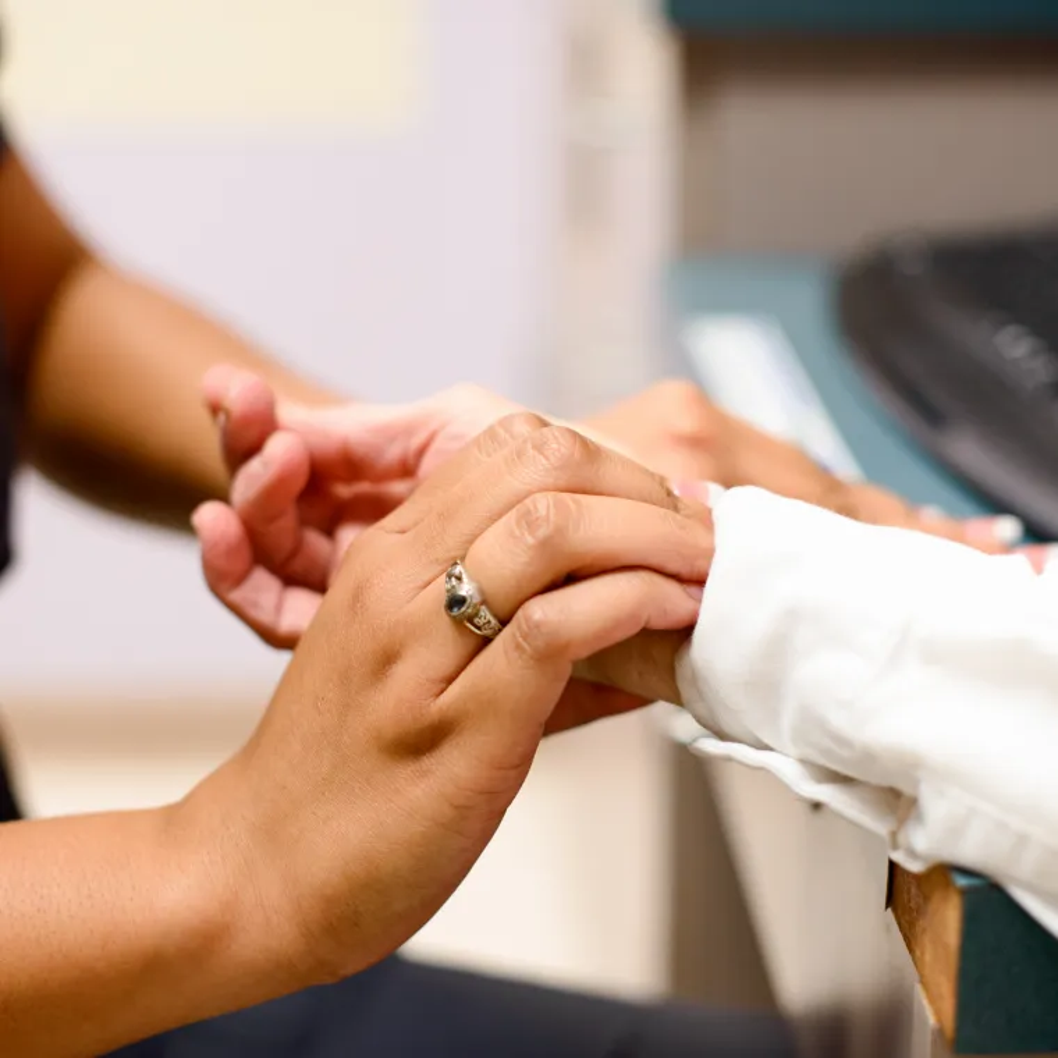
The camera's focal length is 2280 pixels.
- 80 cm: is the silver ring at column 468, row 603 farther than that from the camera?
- No.
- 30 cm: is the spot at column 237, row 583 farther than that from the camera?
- Yes.
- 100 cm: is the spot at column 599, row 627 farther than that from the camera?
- No.
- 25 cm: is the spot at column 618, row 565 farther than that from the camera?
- Yes.
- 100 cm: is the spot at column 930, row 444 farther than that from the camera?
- No.
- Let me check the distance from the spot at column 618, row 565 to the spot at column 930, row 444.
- Just about 0.261 m.
